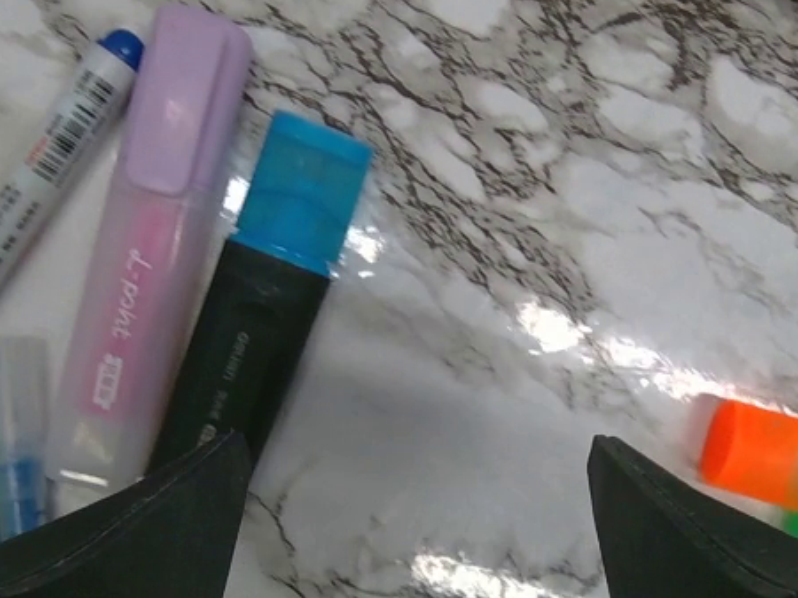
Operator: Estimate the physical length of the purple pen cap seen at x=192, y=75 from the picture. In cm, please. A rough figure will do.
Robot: around 4 centimeters
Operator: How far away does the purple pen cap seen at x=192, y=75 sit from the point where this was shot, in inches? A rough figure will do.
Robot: around 6 inches
